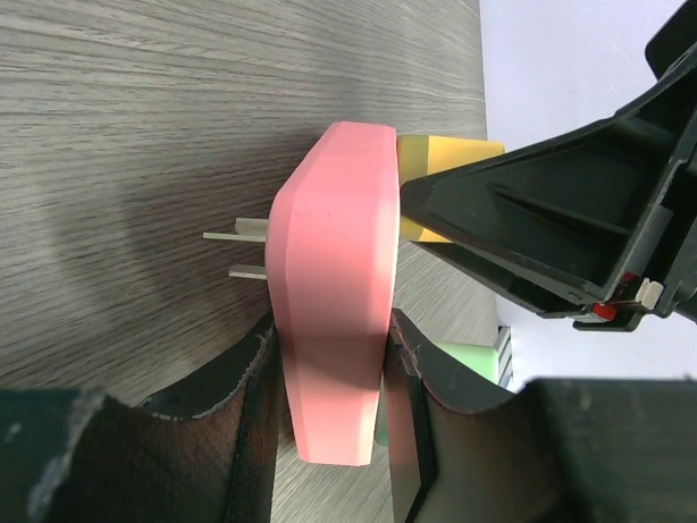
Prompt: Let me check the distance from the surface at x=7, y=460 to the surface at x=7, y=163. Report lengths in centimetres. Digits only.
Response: 9.7

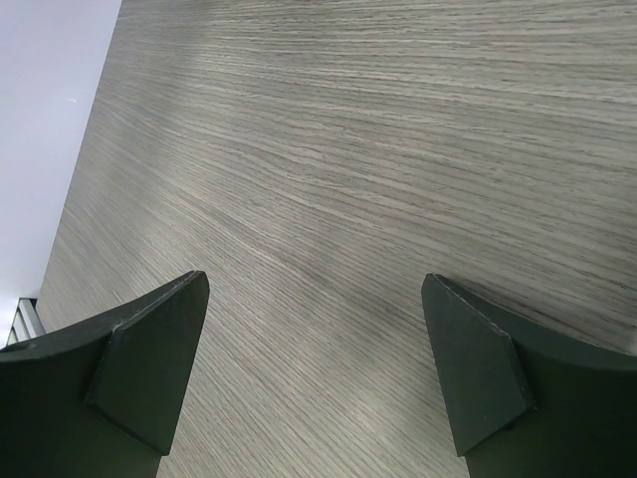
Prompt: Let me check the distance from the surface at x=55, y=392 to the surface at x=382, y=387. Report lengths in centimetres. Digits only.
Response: 12.3

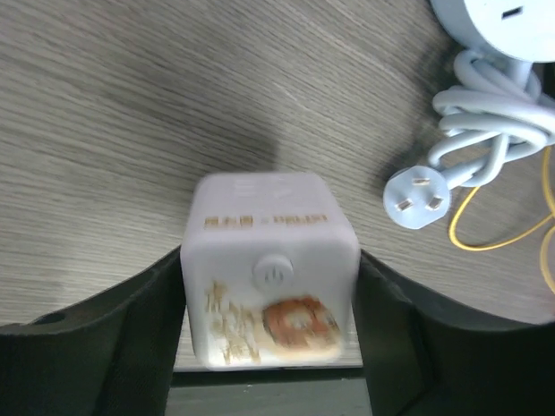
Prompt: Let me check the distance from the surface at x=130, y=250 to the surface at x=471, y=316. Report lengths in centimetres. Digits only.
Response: 15.1

